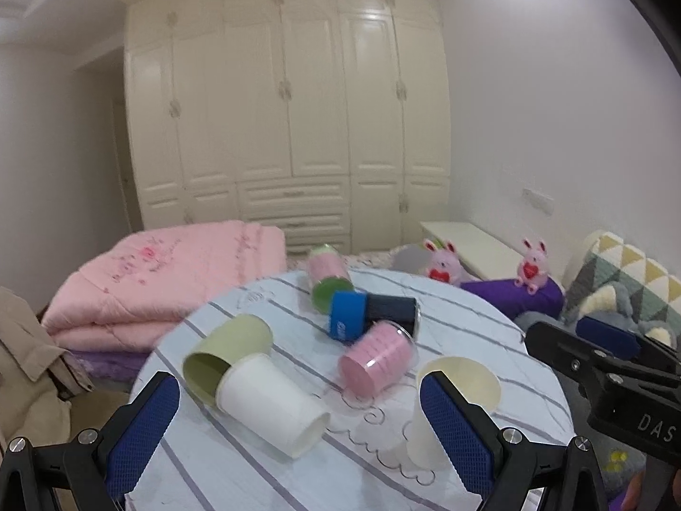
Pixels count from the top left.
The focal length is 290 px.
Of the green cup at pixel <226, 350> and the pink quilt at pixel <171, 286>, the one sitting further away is the pink quilt.
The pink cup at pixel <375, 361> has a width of 85 mm.
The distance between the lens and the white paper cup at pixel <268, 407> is 226 mm.
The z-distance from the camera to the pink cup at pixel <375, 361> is 275 mm.
